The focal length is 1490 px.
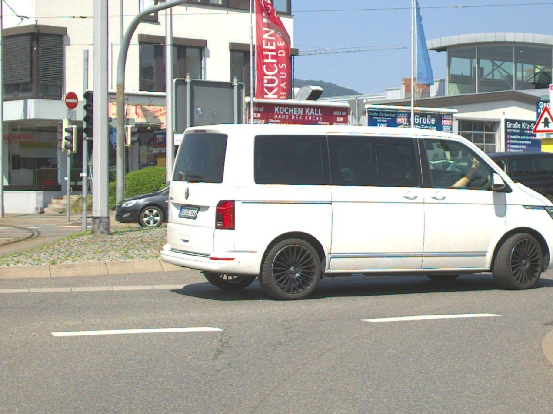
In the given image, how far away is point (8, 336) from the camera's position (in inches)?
527

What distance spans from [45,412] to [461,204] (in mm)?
8730

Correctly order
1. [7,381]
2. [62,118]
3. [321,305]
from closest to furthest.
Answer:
[7,381], [321,305], [62,118]

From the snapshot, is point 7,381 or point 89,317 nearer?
point 7,381

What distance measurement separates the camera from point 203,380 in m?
10.7

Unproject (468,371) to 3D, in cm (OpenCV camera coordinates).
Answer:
(143, 122, 1107)

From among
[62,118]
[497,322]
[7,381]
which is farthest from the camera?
[62,118]

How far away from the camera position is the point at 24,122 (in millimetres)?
56814

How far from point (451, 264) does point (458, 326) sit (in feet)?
10.4

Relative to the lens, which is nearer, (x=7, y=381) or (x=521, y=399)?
(x=521, y=399)

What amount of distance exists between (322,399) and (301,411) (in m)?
0.55

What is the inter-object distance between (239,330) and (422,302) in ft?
12.4

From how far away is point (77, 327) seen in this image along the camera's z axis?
46.1ft

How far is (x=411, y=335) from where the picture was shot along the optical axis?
13.4 meters

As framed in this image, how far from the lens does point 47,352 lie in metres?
12.2

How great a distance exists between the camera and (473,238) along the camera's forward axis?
17208 mm

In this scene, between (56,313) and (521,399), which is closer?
(521,399)

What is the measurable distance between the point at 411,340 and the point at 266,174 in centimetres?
394

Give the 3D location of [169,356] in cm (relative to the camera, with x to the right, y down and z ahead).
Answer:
(-86, 119, 1201)

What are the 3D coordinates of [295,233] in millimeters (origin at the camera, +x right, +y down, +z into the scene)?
(212, 285, 16309)

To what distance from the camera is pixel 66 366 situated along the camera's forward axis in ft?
37.6

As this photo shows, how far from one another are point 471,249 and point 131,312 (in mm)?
4098

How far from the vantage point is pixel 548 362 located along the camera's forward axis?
11479mm
